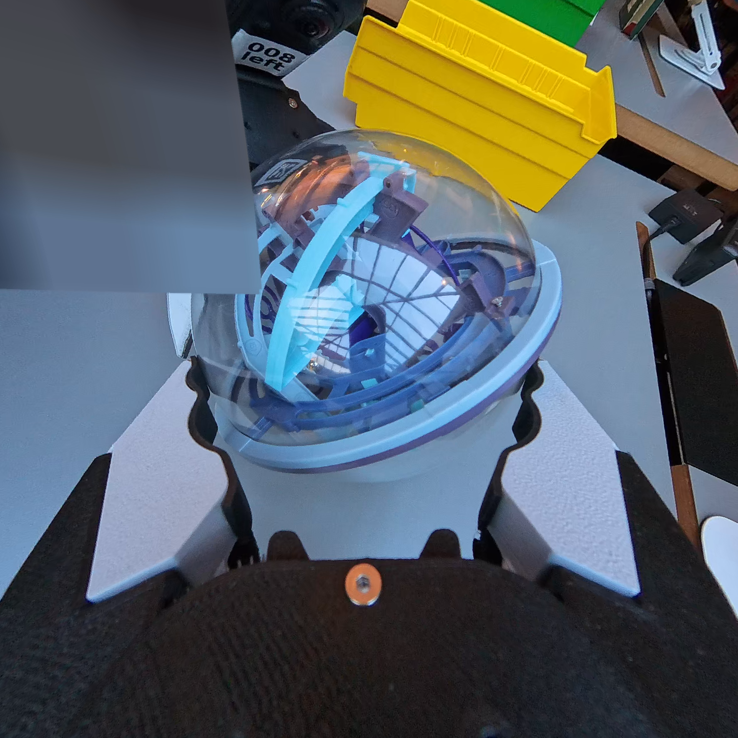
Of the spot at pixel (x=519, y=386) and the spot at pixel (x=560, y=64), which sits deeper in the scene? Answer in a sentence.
Ranking the spot at pixel (x=519, y=386) and the spot at pixel (x=560, y=64) by depth, the farther comes out as the spot at pixel (x=560, y=64).
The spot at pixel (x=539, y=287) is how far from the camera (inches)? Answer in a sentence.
Along the camera's viewing axis, the spot at pixel (x=539, y=287) is 4.3 inches out.
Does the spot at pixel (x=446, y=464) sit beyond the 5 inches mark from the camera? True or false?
True
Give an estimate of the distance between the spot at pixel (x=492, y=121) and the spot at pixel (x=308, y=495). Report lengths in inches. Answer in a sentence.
The straight-line distance between the spot at pixel (x=492, y=121) and the spot at pixel (x=308, y=495) is 16.4 inches.
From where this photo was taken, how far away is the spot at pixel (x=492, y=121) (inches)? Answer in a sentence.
The spot at pixel (x=492, y=121) sits 13.4 inches from the camera.
